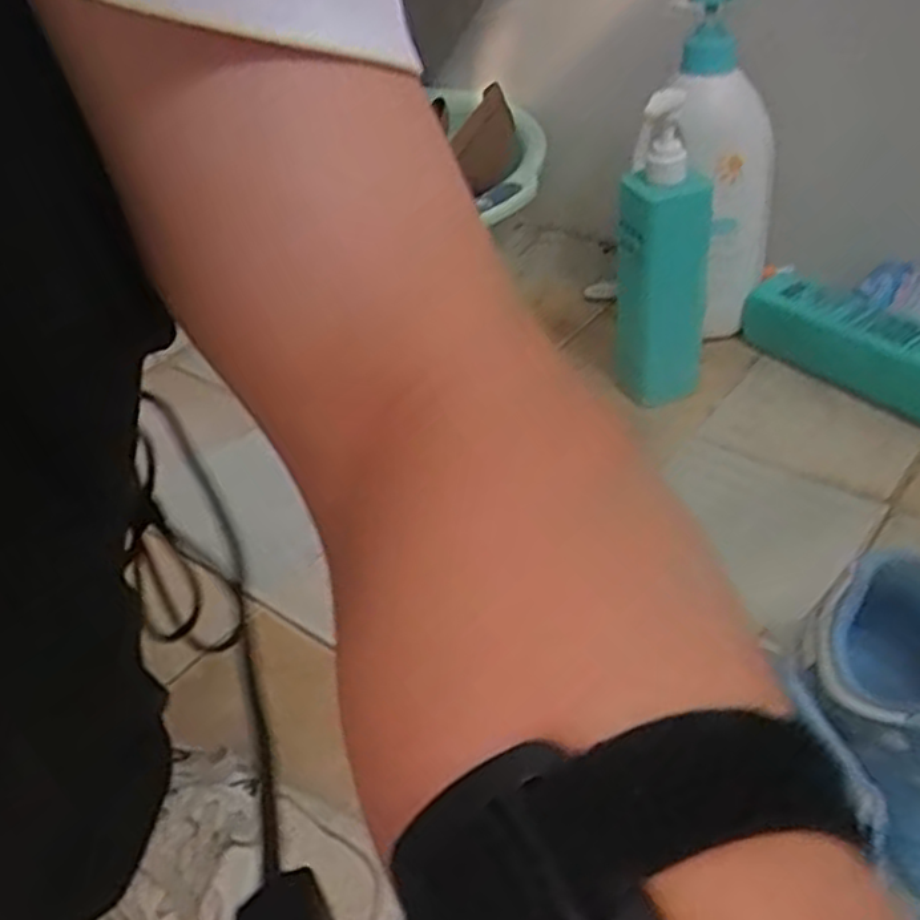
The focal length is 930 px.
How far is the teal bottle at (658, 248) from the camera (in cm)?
65.8
